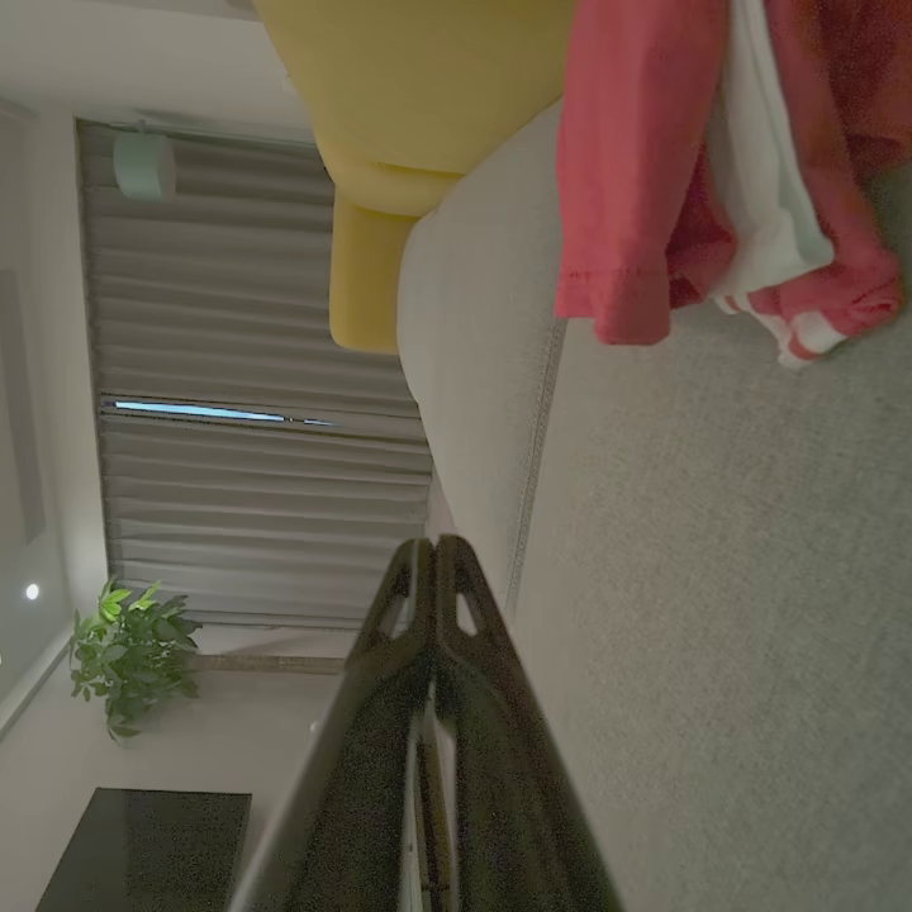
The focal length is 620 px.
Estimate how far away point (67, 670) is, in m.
3.73
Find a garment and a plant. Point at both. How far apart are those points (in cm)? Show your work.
Garment: pixel (728, 165), depth ≈ 15.5 cm
Plant: pixel (127, 651), depth ≈ 326.7 cm
Difference across the image ≈ 186.2 cm
Depth difference = 326.7 - 15.5 = 311.2 cm
Distance = √(difference across the image² + depth difference²) = √(186.2² + 311.2²) = 362.7 cm
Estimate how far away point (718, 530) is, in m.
0.20
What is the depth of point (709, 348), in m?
0.21
